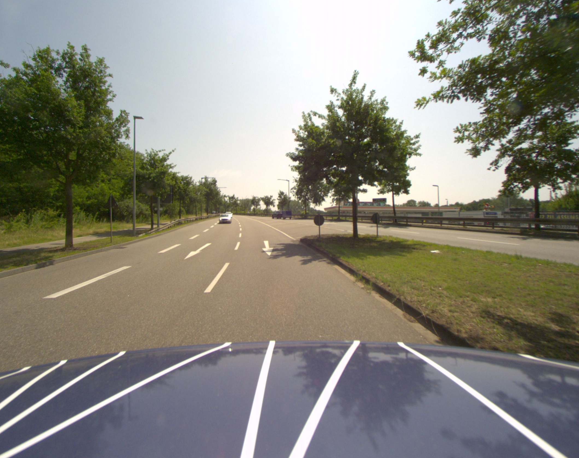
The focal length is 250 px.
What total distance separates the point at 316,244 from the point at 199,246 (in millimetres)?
6636

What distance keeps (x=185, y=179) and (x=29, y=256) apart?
24870 millimetres

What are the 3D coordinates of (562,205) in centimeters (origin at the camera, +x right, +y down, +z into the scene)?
(3104, -279, 3080)

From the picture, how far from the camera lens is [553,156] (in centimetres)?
1373

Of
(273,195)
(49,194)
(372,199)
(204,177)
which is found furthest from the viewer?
(273,195)

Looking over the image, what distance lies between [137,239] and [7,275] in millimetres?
9428

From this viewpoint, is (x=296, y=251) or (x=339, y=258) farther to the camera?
(x=296, y=251)

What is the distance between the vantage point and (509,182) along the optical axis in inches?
638

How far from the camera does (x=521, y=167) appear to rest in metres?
14.5

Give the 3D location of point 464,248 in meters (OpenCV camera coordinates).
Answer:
(7.09, 0.77, 10.78)

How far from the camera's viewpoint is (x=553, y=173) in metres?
13.9

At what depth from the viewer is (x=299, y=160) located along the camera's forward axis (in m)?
12.5

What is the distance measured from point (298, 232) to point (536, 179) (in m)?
13.9

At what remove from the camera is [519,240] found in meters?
12.8

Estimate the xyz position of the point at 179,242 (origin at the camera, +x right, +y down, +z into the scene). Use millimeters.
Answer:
(-6903, 862, 15109)

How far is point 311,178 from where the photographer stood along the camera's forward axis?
11.8 metres

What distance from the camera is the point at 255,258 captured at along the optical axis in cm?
952

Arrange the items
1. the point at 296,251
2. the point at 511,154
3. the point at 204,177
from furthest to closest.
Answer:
the point at 204,177 → the point at 511,154 → the point at 296,251

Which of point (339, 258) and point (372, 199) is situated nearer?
point (339, 258)

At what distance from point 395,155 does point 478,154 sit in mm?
7992

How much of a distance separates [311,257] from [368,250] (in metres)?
2.45

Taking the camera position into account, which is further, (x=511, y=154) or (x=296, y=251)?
(x=511, y=154)

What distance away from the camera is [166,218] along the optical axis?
3988 cm
